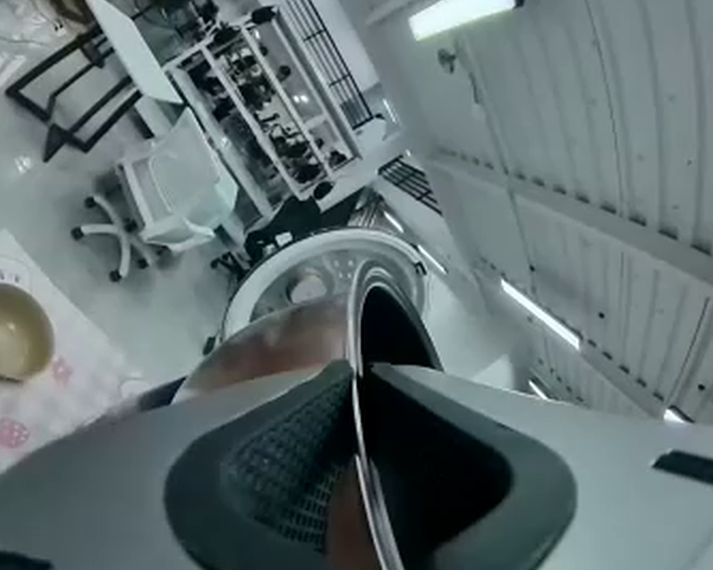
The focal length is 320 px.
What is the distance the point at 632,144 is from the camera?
1.443 meters

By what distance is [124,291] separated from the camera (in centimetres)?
160.0

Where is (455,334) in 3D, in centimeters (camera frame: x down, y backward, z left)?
(81.3, -515.3, -156.6)

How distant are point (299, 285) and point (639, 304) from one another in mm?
3098

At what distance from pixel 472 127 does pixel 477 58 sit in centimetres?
83.8

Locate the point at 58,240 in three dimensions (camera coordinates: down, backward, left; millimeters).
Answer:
(-138, -1242, 1442)

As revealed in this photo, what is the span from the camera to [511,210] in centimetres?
316.3

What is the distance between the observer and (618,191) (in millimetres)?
1788

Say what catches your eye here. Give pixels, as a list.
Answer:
- small bowl [7,329]

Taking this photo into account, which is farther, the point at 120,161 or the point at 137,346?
the point at 137,346

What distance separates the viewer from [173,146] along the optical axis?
4.567ft

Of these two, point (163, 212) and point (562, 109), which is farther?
point (562, 109)

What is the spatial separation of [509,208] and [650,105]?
80.81 inches

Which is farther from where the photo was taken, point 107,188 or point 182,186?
point 107,188

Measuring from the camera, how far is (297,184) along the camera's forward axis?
10.262ft

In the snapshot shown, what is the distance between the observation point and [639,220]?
1778 millimetres

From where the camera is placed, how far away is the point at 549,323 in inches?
121.55

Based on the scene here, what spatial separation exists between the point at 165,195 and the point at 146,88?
0.554 meters
